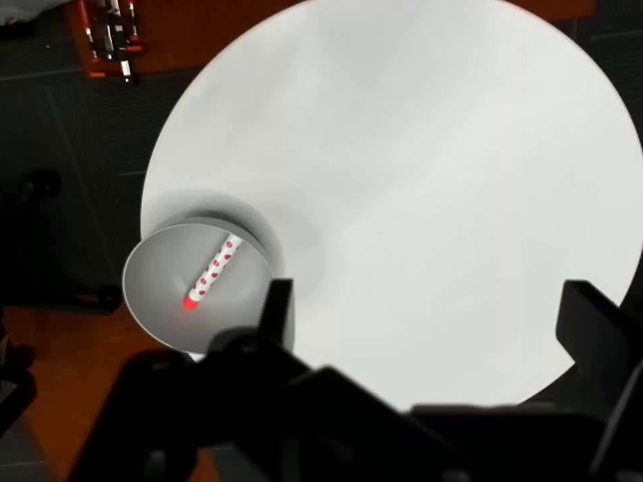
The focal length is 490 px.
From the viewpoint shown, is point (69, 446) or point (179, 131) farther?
point (69, 446)

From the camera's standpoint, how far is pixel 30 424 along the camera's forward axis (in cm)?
167.8

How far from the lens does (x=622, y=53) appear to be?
3.792ft

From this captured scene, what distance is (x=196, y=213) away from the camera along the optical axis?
22.74 inches

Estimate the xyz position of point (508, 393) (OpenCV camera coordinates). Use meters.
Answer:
(0.270, 0.221, 0.701)

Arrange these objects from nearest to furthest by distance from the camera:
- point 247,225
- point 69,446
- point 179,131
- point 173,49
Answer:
point 179,131 → point 247,225 → point 173,49 → point 69,446

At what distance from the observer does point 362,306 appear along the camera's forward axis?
639 mm

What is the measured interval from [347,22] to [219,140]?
181 mm

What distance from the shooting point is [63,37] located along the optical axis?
1177 mm

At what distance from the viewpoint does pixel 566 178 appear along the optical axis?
0.550 meters

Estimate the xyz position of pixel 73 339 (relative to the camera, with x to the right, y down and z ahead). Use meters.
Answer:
(-0.756, 0.300, 1.516)

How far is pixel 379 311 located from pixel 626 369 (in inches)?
20.61

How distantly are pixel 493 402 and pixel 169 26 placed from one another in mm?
1049

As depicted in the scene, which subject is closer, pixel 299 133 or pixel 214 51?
pixel 299 133

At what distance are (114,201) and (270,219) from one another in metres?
0.928

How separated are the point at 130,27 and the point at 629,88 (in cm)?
120.3

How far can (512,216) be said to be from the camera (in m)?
0.573

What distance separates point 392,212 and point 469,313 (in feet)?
0.593

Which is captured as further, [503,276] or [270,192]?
[503,276]

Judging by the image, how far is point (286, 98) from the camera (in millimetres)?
515

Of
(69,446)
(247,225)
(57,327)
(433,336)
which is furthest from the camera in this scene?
(69,446)

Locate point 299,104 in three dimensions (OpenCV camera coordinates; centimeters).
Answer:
(-2.4, -14.3, 51.8)

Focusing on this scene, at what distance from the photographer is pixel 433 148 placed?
539mm
